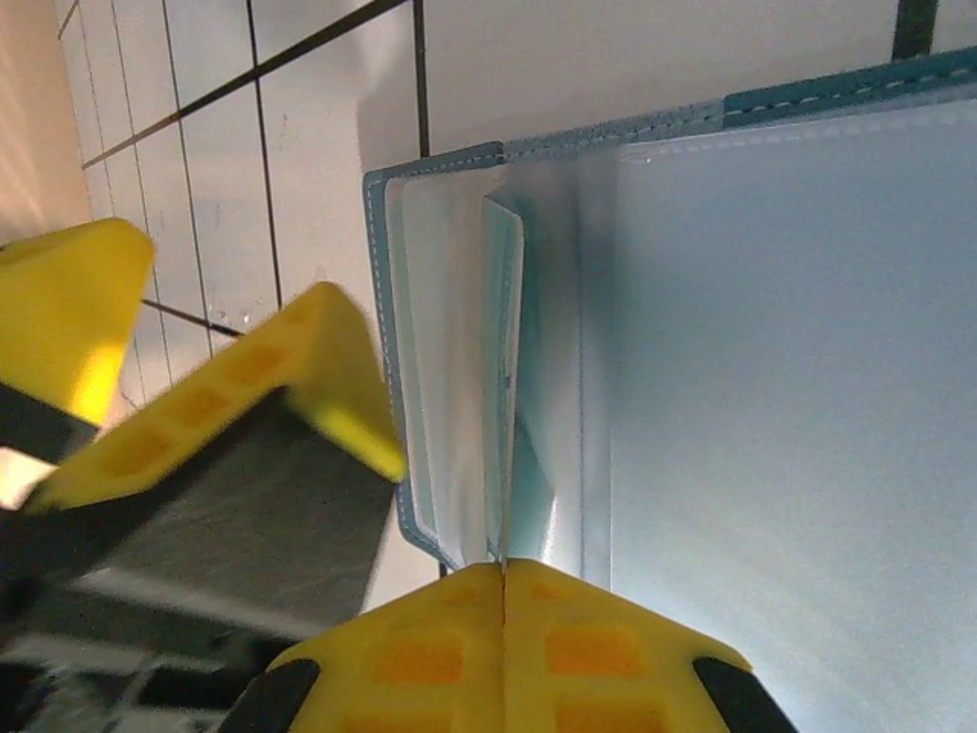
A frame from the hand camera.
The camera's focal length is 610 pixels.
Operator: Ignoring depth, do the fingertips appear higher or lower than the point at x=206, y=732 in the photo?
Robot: Higher
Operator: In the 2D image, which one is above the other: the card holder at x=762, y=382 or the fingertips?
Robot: The card holder at x=762, y=382
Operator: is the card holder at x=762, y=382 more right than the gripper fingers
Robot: Yes
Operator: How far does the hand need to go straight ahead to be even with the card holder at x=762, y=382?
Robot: 0.4 inches
